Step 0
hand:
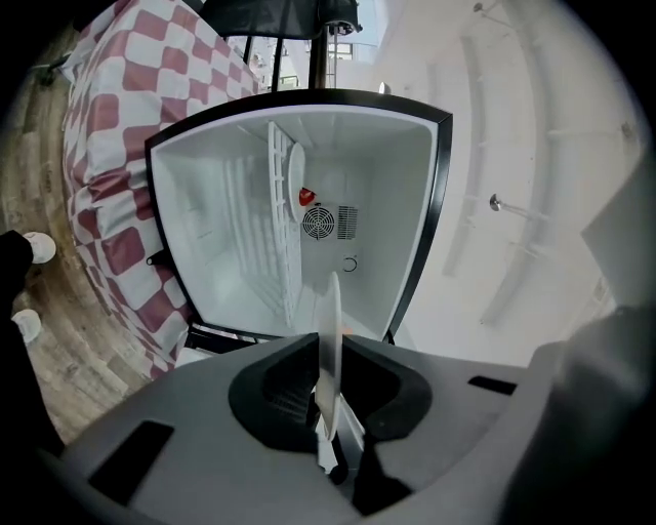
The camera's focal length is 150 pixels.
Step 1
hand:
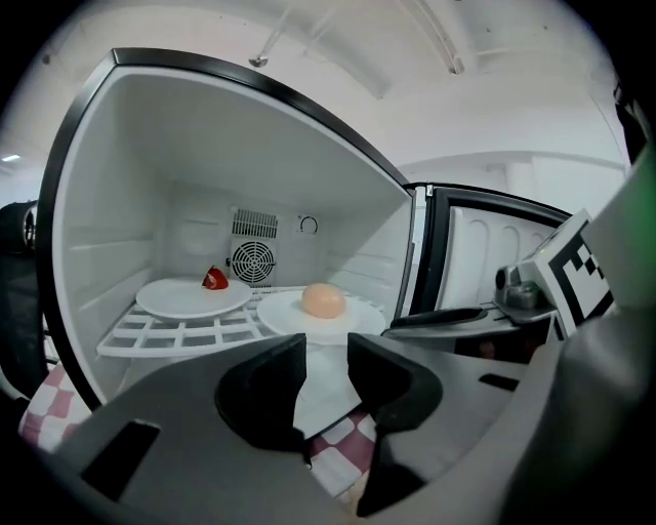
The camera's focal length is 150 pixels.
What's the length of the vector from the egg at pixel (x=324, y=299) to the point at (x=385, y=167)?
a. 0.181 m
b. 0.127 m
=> a.
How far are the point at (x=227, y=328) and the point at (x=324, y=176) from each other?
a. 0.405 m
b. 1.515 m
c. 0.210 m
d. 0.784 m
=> c.
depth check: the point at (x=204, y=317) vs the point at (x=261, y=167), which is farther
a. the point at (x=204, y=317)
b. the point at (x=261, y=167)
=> b.
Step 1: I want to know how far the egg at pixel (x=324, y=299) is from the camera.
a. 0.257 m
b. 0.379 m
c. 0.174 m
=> c.
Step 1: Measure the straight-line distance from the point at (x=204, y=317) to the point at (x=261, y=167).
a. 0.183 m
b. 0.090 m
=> a.
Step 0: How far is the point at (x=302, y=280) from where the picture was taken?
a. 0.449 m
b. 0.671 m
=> a.
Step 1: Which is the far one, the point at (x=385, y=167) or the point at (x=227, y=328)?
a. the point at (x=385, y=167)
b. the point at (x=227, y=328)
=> a.
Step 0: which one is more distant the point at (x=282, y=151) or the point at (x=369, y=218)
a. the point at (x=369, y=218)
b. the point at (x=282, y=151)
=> a.
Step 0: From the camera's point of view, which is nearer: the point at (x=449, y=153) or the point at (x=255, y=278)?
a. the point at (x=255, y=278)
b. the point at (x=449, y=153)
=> b.
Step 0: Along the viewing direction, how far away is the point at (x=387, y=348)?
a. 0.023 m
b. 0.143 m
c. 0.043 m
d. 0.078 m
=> d.
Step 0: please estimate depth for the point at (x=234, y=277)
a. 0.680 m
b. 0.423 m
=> b.
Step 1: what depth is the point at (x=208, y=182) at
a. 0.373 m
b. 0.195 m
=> b.
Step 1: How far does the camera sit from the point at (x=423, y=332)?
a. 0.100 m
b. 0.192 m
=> a.
